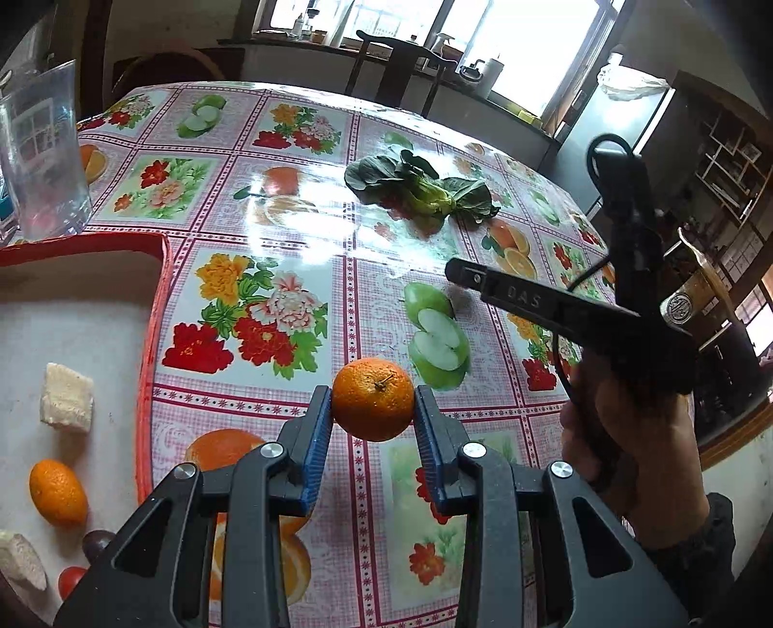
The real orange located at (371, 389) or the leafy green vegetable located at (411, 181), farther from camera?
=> The leafy green vegetable is further away.
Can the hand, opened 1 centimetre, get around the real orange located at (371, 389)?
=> no
